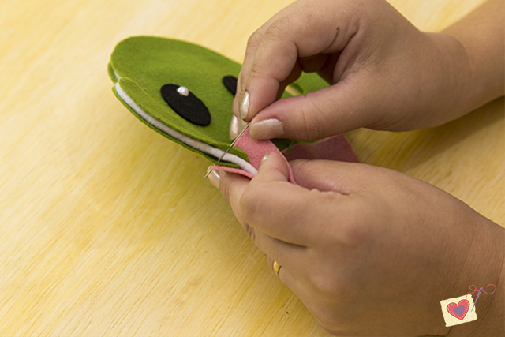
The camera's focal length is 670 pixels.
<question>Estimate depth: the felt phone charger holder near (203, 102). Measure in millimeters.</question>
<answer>Approximately 408 mm.</answer>
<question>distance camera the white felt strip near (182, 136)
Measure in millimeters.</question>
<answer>Approximately 364 mm.</answer>
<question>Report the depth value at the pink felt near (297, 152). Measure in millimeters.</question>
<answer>Approximately 404 mm.</answer>
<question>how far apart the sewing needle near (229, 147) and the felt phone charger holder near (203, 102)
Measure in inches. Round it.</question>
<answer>Approximately 2 in.</answer>
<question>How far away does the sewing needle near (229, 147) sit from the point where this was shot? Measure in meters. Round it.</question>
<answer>Approximately 0.37 m.</answer>
